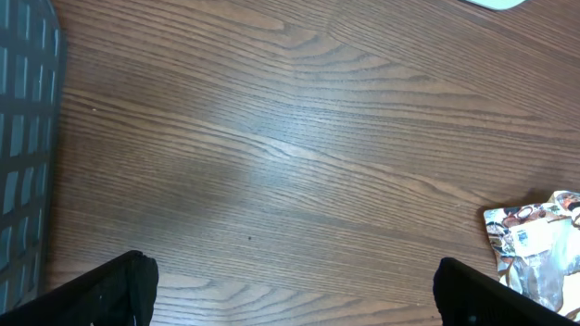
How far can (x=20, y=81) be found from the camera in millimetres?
188

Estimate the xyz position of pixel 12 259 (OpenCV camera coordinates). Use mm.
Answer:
(-194, 68, 211)

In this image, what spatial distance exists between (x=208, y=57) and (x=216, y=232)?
7.13 inches

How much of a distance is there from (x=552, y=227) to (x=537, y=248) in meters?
0.034

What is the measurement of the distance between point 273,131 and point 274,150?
0.065ft

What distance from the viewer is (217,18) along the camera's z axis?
0.989 feet

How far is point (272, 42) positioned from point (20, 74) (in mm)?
210

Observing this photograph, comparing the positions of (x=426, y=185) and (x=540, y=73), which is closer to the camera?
(x=426, y=185)

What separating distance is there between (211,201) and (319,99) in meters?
0.160

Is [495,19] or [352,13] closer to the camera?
[352,13]

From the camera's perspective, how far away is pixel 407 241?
37.4 cm

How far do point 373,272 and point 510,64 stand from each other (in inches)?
12.69

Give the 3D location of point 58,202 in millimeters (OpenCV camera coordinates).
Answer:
(-220, 37, 285)

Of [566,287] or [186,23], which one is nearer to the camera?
[186,23]

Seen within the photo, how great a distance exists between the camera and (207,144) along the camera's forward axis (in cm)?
31.0

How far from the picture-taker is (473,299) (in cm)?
7.6

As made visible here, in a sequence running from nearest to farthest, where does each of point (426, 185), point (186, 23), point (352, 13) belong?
1. point (186, 23)
2. point (352, 13)
3. point (426, 185)

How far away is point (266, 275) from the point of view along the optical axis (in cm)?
33.7

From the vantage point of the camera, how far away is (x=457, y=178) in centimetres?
38.2

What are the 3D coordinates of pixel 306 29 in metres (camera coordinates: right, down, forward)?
(0.017, -0.144, 0.322)

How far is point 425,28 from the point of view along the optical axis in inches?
13.93

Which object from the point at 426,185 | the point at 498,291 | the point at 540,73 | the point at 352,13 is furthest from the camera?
the point at 540,73

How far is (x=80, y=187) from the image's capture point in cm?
28.8
